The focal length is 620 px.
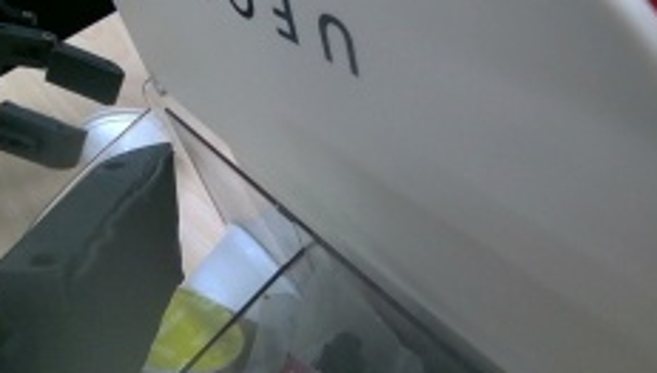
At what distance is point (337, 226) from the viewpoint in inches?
5.63

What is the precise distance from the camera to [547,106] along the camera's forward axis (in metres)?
0.065

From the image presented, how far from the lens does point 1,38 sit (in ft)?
1.031

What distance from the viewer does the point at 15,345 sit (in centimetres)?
6.9

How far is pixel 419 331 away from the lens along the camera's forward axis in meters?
0.133

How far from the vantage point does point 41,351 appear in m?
0.069

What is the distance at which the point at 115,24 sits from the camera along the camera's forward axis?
0.483 metres

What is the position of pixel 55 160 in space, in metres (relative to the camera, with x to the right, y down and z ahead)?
(-0.125, -0.012, 0.284)

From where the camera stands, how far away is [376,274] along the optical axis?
13.8 cm

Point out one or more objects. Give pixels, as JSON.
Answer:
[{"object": "cream panel", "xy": [419, 86]}]
